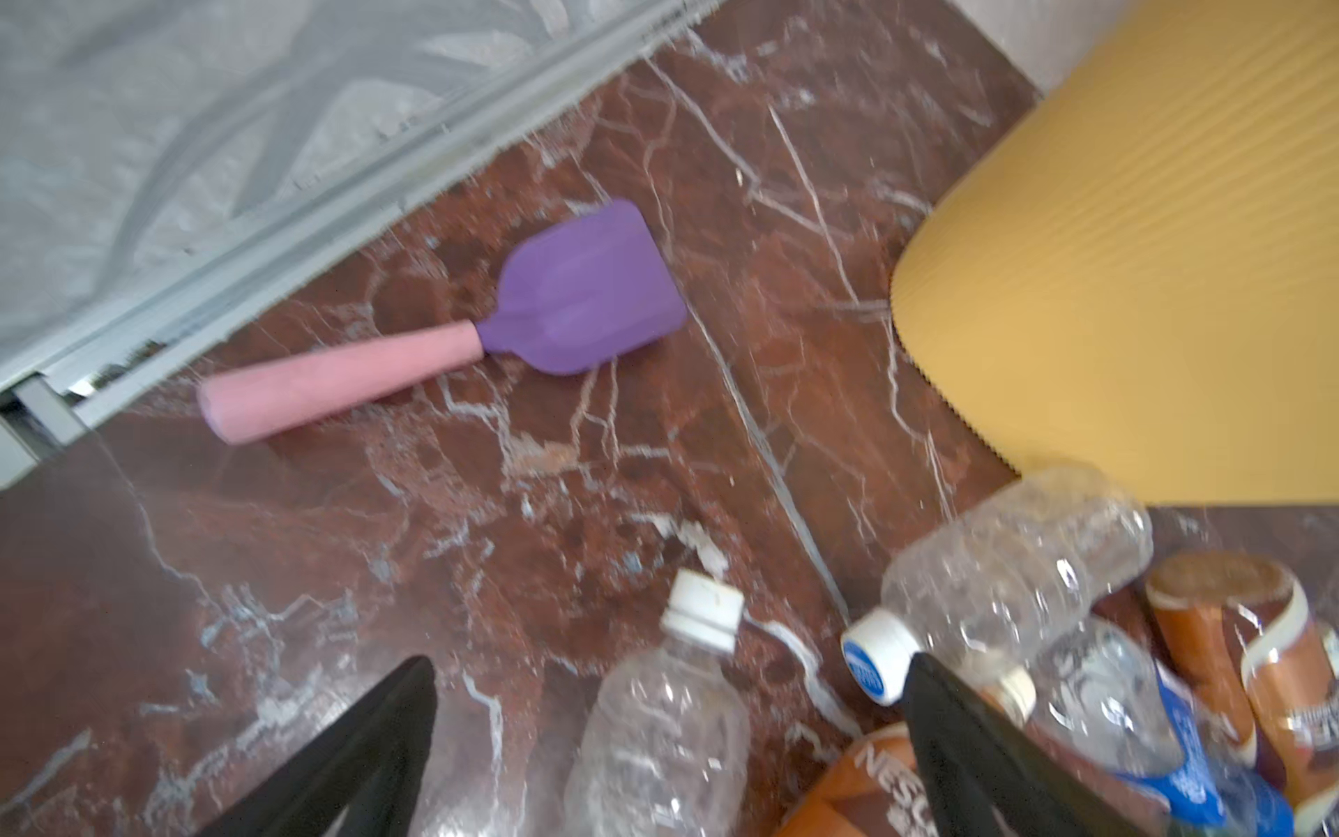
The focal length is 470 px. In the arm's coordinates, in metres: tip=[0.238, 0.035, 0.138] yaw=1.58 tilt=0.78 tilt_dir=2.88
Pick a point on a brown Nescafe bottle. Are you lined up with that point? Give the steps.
Brown Nescafe bottle: at (1206, 620)
Going straight down, the gripper lands at: (590, 617)
Gap right in the picture ≈ 0.323 m
Gap up in the picture ≈ -0.010 m
Picture right, in the arm's axes = (cos(yaw), sin(yaw)) = (cos(1.58), sin(1.58)) = (-0.009, 1.000)
Picture up, in the arm's axes = (-sin(yaw), cos(yaw)) = (-1.000, -0.009)
Move = gap right * picture right + gap up * picture up = 0.323 * (-0.009, 1.000) + (-0.010) * (-1.000, -0.009) = (0.007, 0.323) m
Goal = tip + move = (0.238, 0.035) + (0.007, 0.323) = (0.245, 0.358) m
Length of the move = sqrt(0.007^2 + 0.323^2) = 0.323 m
Lined up (within 0.02 m)? 0.323 >= 0.02, so no
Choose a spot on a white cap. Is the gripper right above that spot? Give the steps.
White cap: at (704, 612)
Going straight down, the gripper lands at: (590, 617)
Gap right in the picture ≈ 0.040 m
Gap up in the picture ≈ 0.004 m
Picture right, in the arm's axes = (cos(yaw), sin(yaw)) = (cos(1.58), sin(1.58)) = (-0.009, 1.000)
Picture up, in the arm's axes = (-sin(yaw), cos(yaw)) = (-1.000, -0.009)
Move = gap right * picture right + gap up * picture up = 0.040 * (-0.009, 1.000) + 0.004 * (-1.000, -0.009) = (-0.004, 0.040) m
Goal = tip + move = (0.238, 0.035) + (-0.004, 0.040) = (0.234, 0.075) m
Length of the move = sqrt((-0.004)^2 + 0.040^2) = 0.040 m
Lined up (within 0.02 m)? 0.040 >= 0.02, so no
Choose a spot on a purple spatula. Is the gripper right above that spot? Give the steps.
Purple spatula: at (588, 294)
Going straight down, the gripper lands at: (590, 617)
Gap right in the picture ≈ -0.009 m
Gap up in the picture ≈ 0.143 m
Picture right, in the arm's axes = (cos(yaw), sin(yaw)) = (cos(1.58), sin(1.58)) = (-0.009, 1.000)
Picture up, in the arm's axes = (-sin(yaw), cos(yaw)) = (-1.000, -0.009)
Move = gap right * picture right + gap up * picture up = -0.009 * (-0.009, 1.000) + 0.143 * (-1.000, -0.009) = (-0.143, -0.010) m
Goal = tip + move = (0.238, 0.035) + (-0.143, -0.010) = (0.095, 0.025) m
Length of the move = sqrt((-0.143)^2 + (-0.010)^2) = 0.143 m
Lined up (within 0.02 m)? 0.143 >= 0.02, so no
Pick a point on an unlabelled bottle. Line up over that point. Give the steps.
Unlabelled bottle: at (662, 762)
Going straight down, the gripper lands at: (590, 617)
Gap right in the picture ≈ 0.022 m
Gap up in the picture ≈ -0.042 m
Picture right, in the arm's axes = (cos(yaw), sin(yaw)) = (cos(1.58), sin(1.58)) = (-0.009, 1.000)
Picture up, in the arm's axes = (-sin(yaw), cos(yaw)) = (-1.000, -0.009)
Move = gap right * picture right + gap up * picture up = 0.022 * (-0.009, 1.000) + (-0.042) * (-1.000, -0.009) = (0.042, 0.022) m
Goal = tip + move = (0.238, 0.035) + (0.042, 0.022) = (0.280, 0.057) m
Length of the move = sqrt(0.042^2 + 0.022^2) = 0.047 m
Already lined up (within 0.02 m)? 0.047 >= 0.02, so no
